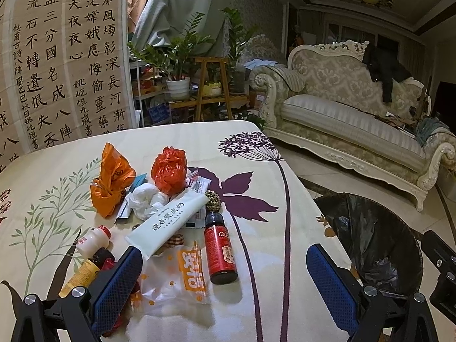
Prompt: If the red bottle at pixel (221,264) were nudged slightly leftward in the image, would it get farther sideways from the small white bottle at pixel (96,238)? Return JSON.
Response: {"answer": "no"}

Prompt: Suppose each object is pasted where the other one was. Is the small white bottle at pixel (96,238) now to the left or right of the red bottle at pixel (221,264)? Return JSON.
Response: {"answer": "right"}

